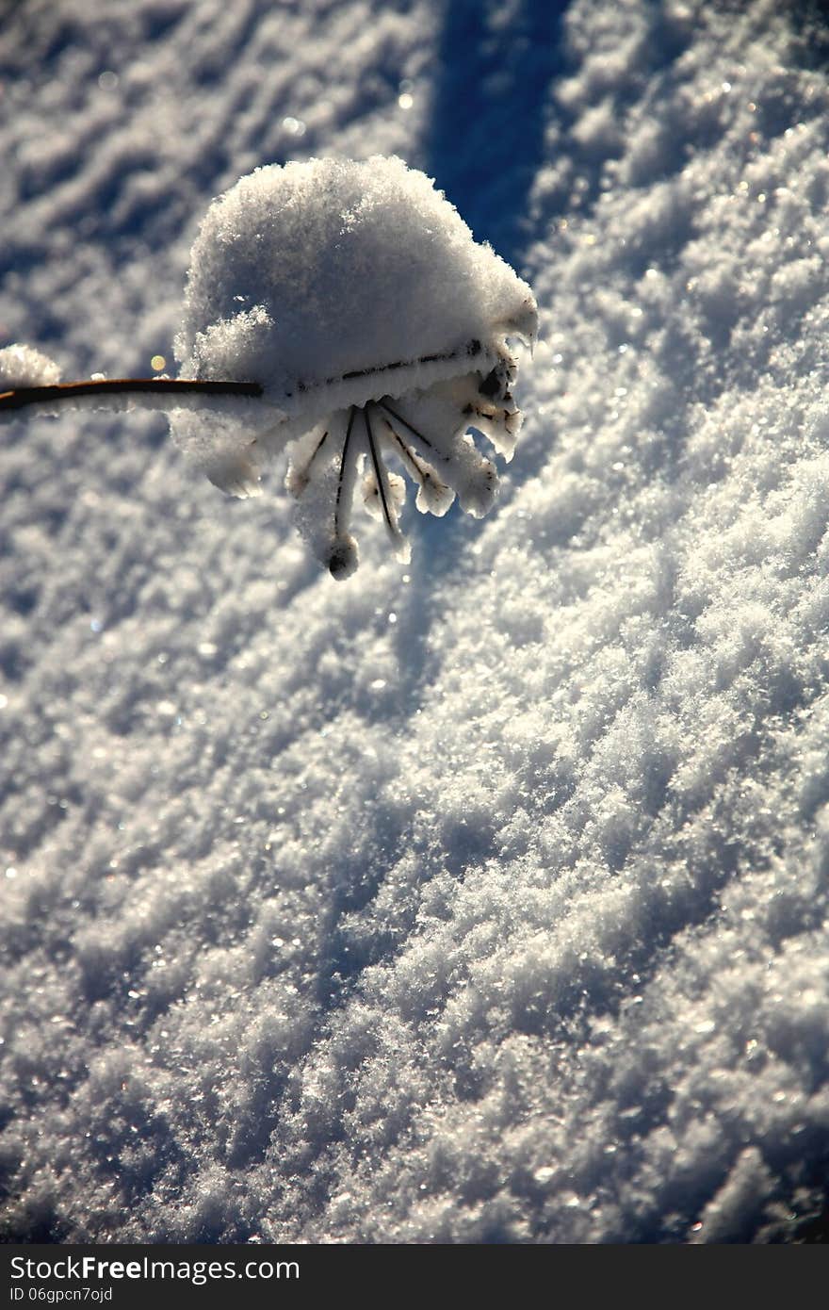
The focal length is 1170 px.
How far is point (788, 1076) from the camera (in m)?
0.170
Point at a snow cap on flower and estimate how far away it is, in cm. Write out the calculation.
Position in the image: (352, 341)
Opposite edges: (285, 168), (403, 553)
Span in pixels = sqrt((403 - 285)^2 + (553 - 168)^2) = 403 px
Physical span ≈ 6.0 cm
Distance = focal length * physical span / span in pixels = 1170 * 6.0 / 403 = 17.4 cm
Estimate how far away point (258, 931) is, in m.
0.226
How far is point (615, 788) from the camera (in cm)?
20.2
